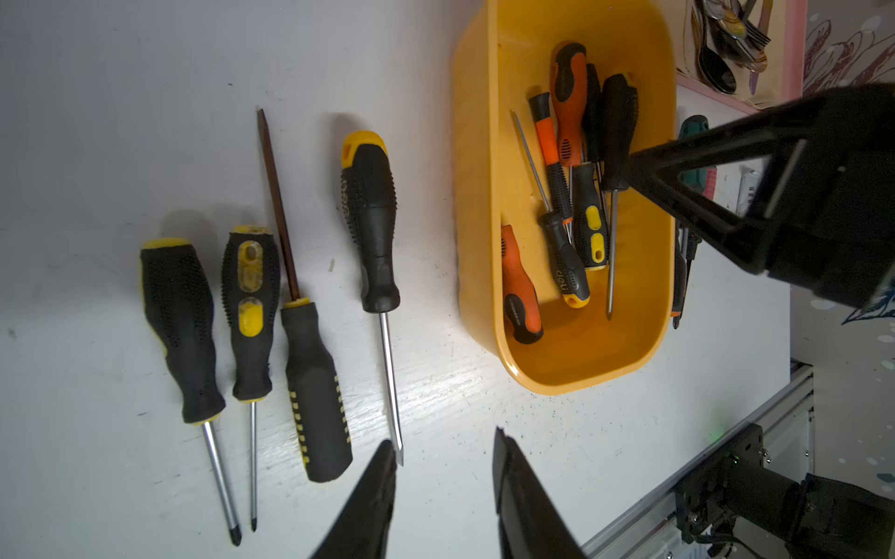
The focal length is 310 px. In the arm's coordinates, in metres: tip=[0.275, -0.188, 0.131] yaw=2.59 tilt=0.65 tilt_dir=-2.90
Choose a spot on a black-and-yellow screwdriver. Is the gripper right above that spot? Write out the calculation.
Black-and-yellow screwdriver: at (370, 218)
Where the gripper would land: (359, 355)
Offset right in the picture ≈ 0.000 m
Offset up in the picture ≈ 0.078 m
Picture right, in the arm's axes = (cos(yaw), sin(yaw)) = (cos(2.59), sin(2.59)) = (-0.852, 0.524)
Picture up, in the arm's axes = (-sin(yaw), cos(yaw)) = (-0.524, -0.852)
Move = offset right × picture right + offset up × picture up = 0.000 × (-0.852, 0.524) + 0.078 × (-0.524, -0.852) = (-0.041, -0.066) m
Target = tip + move = (0.275, -0.188) + (-0.041, -0.066) = (0.234, -0.254) m
Length of the move = √((-0.041)² + (-0.066)²) = 0.078 m
Lined up (within 0.02 m)? 0.078 ≥ 0.02, so no
